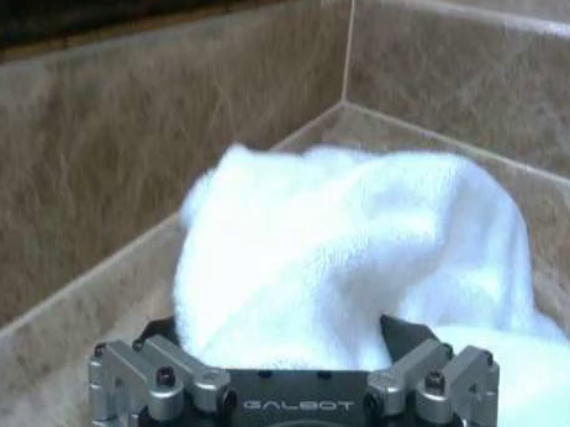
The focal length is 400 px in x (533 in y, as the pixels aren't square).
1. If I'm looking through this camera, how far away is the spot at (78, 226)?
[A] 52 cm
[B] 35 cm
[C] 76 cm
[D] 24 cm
D
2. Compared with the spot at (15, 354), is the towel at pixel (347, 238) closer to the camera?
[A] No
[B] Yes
B
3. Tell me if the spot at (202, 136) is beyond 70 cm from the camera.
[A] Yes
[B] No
B
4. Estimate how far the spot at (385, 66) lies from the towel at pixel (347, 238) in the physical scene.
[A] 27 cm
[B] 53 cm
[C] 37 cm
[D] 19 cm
C
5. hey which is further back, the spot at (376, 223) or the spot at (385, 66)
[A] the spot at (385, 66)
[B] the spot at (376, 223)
A
